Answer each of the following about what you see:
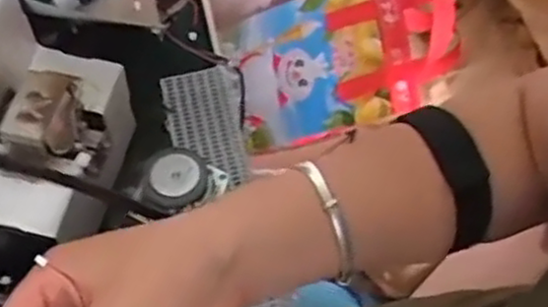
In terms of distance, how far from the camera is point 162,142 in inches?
21.36

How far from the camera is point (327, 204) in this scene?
357mm

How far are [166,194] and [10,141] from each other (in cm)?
10.6

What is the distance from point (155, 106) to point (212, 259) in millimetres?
242

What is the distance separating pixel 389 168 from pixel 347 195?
0.032 m

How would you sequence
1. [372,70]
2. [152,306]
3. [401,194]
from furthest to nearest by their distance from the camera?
[372,70] > [401,194] > [152,306]

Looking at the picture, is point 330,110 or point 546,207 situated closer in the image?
point 546,207

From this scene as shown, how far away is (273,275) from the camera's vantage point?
0.354m

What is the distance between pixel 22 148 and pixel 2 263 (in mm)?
83

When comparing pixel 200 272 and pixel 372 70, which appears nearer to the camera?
pixel 200 272

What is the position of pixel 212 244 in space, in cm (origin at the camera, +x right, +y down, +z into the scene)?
(-2.7, 4.0, 33.4)

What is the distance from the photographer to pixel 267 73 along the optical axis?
95.5 cm

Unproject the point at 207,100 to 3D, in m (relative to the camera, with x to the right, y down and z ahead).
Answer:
(-0.049, -0.039, 0.559)

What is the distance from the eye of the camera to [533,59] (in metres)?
0.967

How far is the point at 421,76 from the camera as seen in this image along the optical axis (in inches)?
34.29

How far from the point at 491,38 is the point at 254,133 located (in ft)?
1.195

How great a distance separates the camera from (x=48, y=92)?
42.7 cm

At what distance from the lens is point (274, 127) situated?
3.130ft

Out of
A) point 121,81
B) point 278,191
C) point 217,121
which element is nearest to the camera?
point 278,191

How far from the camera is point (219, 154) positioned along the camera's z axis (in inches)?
21.11

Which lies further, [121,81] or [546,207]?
[121,81]

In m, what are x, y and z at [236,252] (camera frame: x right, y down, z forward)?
(-0.017, 0.044, 0.337)

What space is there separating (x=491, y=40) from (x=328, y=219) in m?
0.770
